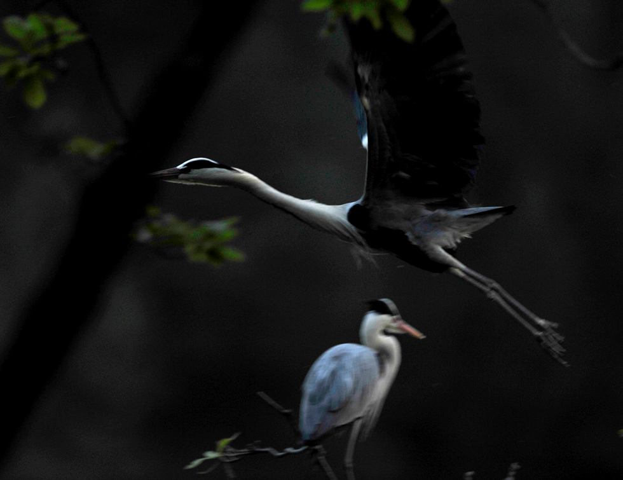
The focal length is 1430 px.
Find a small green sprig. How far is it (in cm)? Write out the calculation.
Location: (190, 237)
Edges: (139, 226), (242, 253)
Apparent size = sqrt((242 - 139)^2 + (253 - 226)^2) = 106 px
Actual size: about 18.0 cm
Distance from the camera = focal length * actual size / apparent size = 1430 * 18.0 / 106 = 242.8 cm
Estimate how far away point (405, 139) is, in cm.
232.5
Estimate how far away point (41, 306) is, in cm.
155.7
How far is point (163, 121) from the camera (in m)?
1.609
